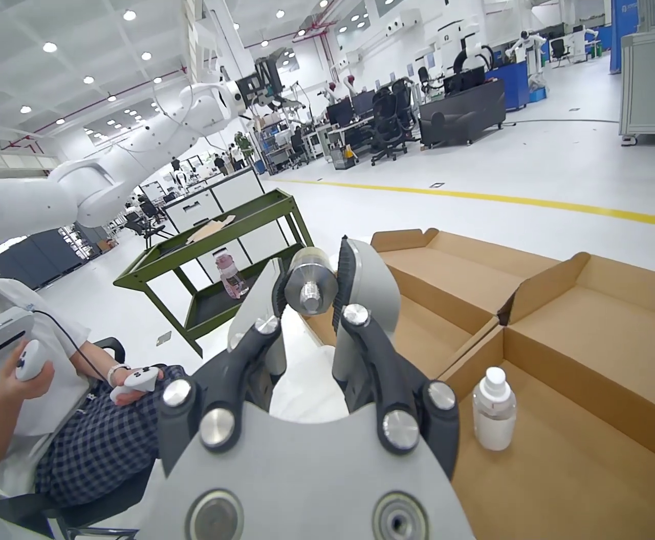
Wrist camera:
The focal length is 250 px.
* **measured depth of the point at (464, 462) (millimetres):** 264
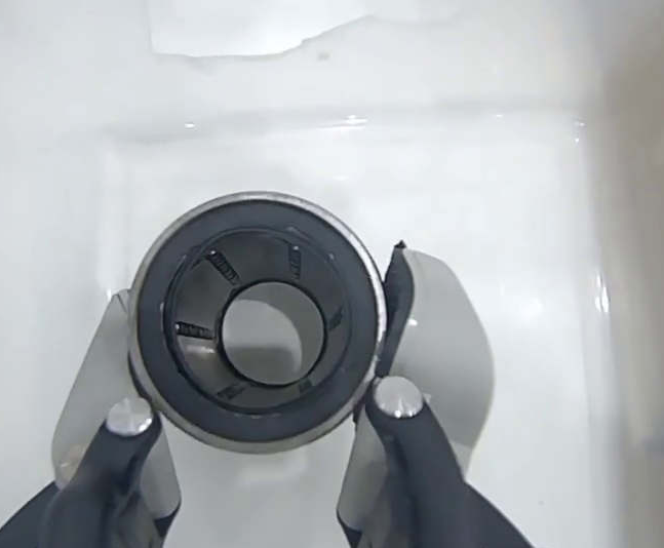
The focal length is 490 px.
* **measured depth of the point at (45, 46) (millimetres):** 121
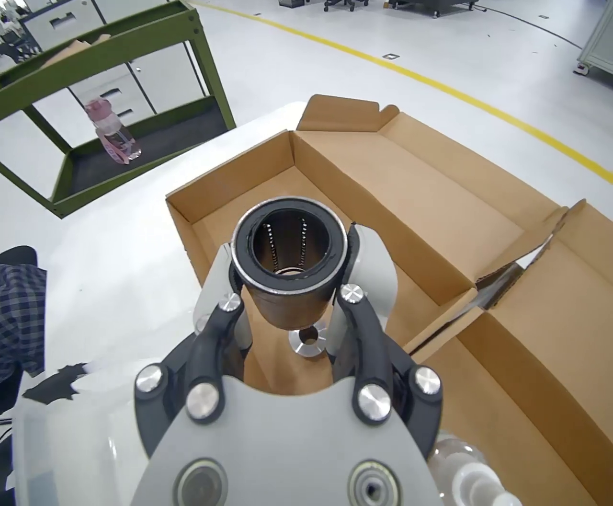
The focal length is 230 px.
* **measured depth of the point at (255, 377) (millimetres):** 222
